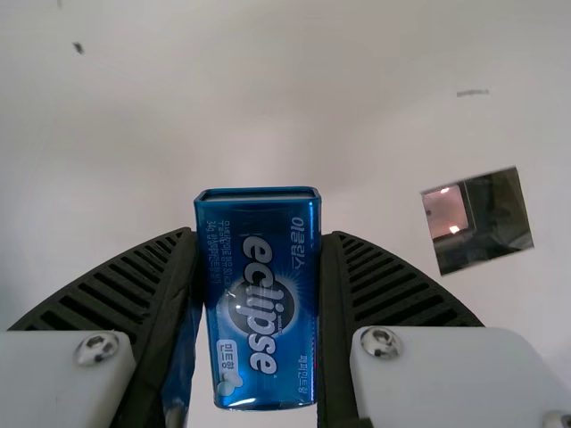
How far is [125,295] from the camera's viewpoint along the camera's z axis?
0.090 meters

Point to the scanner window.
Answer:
(486, 224)

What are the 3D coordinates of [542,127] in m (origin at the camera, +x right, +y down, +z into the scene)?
(0.176, -0.055, 0.235)

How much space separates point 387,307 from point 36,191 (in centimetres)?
23.0

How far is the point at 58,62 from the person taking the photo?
213 mm

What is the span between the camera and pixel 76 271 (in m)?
0.224

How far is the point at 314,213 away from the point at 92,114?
0.180m

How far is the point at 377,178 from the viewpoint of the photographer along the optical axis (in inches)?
9.11

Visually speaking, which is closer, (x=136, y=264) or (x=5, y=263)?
(x=136, y=264)

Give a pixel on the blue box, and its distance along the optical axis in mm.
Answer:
(268, 304), 114 mm

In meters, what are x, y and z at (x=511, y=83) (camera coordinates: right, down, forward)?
(0.152, -0.084, 0.232)

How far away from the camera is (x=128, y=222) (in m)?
0.223

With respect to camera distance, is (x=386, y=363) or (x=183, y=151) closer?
(x=386, y=363)

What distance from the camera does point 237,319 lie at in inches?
4.54

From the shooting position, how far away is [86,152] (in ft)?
0.717

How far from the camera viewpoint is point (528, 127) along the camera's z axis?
23.5 centimetres

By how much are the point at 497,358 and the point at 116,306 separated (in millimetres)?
83

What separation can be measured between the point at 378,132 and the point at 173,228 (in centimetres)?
14.8

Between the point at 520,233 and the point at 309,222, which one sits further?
the point at 520,233
